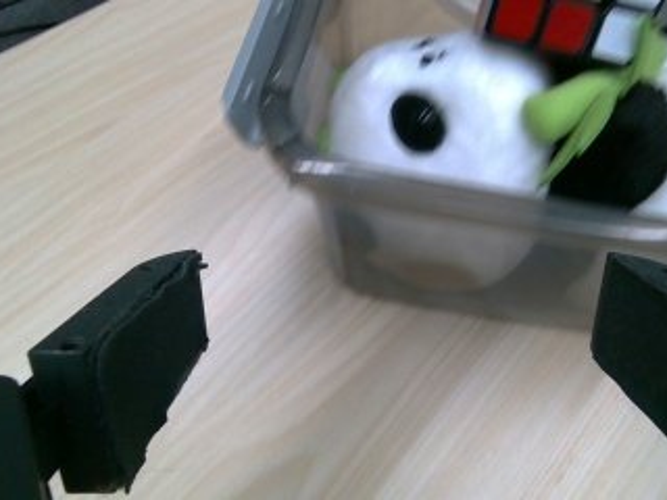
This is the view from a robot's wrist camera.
camera to the panda seen at [459, 115] distance pls
Report lengths in mm. Tell me briefly. The camera is separated from the panda seen at [459, 115] by 172 mm.
Where along the depth axis is the point at [307, 303], counting from the camera (mm)? Tell me briefly. Measured from the camera, the point at [307, 303] is 253 mm away.
What is the distance between the point at [142, 398] and the bin wall seen at [499, 259], measured point to point (mm)? Tell me briefly. distance from the point at [142, 398] to the bin wall seen at [499, 259] is roughly 146 mm
At which pixel can you see the cube, and how far away, in mm? [542, 21], 165 mm
